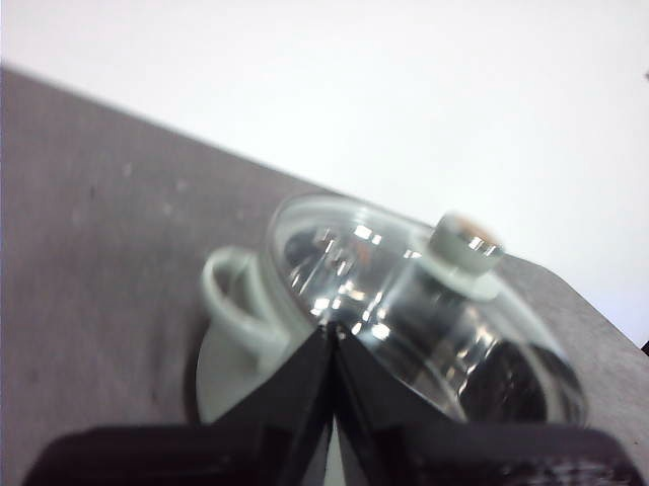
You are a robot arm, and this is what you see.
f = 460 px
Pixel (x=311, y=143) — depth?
approximately 83.1 centimeters
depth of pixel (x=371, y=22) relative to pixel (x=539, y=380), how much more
approximately 39.8 centimeters
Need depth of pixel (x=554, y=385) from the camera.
approximately 33.3 centimeters
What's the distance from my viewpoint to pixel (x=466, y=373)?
approximately 40.2 centimeters
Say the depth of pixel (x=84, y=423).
approximately 27.5 centimeters
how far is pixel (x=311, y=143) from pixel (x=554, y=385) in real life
approximately 60.5 centimeters
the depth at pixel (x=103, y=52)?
approximately 67.0 centimeters
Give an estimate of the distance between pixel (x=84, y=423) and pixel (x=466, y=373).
approximately 29.3 centimeters
